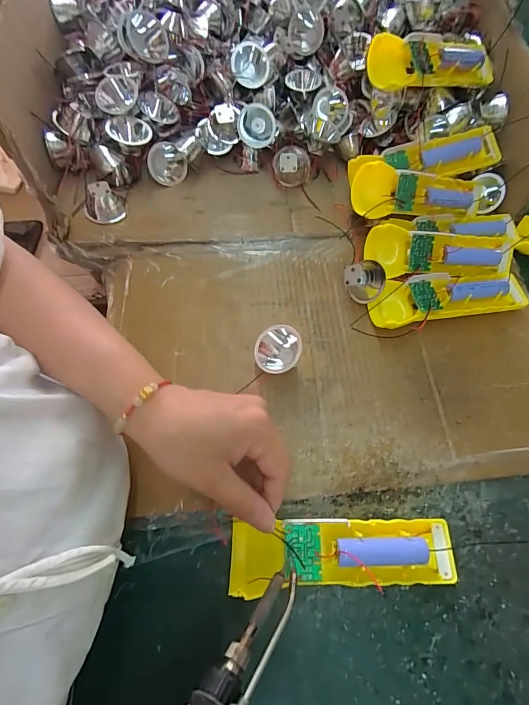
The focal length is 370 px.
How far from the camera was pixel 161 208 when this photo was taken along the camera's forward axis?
415 mm

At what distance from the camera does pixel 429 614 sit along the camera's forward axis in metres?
0.26

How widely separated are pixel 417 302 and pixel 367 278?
5.3cm

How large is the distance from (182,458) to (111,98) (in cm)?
36.1

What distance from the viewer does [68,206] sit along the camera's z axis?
1.311 feet

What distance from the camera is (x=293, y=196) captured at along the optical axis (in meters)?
0.43

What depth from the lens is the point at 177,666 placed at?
0.860ft

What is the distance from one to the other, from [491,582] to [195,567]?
21.9cm

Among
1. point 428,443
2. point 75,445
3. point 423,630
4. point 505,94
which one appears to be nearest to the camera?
point 75,445

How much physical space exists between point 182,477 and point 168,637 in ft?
0.41

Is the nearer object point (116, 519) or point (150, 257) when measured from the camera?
point (116, 519)

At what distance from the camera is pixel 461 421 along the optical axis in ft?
1.03

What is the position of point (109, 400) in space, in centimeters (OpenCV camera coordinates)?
(-9.4, 2.9, 24.3)

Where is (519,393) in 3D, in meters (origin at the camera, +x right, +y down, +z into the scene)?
(0.232, 0.036, 0.319)

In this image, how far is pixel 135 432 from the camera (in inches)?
9.51

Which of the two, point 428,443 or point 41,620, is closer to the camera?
point 41,620

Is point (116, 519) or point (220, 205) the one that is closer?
point (116, 519)

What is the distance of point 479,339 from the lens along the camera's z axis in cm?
34.6

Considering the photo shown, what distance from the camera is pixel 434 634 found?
25.8 centimetres

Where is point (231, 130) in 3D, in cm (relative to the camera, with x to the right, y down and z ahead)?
(-3.4, -25.1, 42.0)

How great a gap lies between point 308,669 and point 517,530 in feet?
0.60

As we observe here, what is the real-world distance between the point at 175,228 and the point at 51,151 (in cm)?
14.0

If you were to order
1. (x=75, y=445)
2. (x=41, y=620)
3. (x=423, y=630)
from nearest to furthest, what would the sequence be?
(x=41, y=620), (x=75, y=445), (x=423, y=630)
